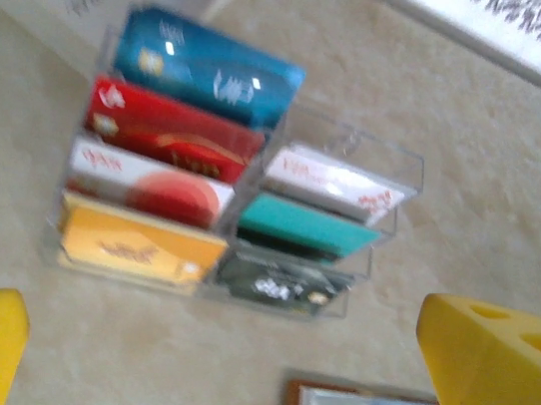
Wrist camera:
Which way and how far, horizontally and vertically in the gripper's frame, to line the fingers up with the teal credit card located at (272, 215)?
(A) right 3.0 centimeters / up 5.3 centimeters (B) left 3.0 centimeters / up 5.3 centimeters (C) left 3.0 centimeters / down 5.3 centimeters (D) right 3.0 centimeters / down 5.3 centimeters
D
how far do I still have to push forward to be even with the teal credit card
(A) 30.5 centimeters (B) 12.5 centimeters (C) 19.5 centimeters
B
